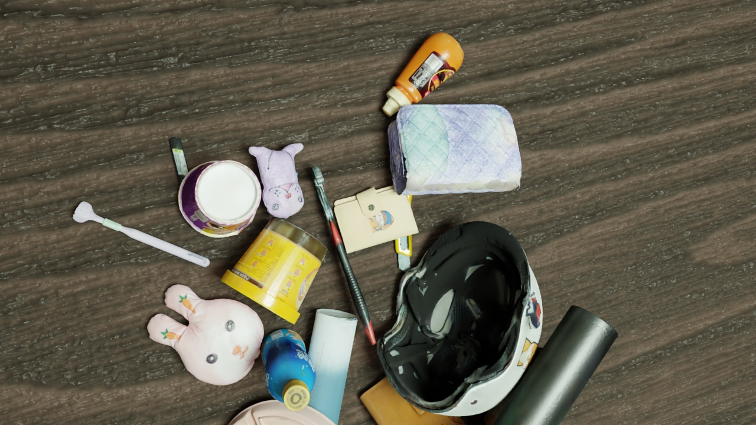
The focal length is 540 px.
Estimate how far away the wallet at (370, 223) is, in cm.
82.7
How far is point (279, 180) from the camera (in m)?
0.760
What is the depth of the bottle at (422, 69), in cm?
83.0
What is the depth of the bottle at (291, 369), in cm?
71.1
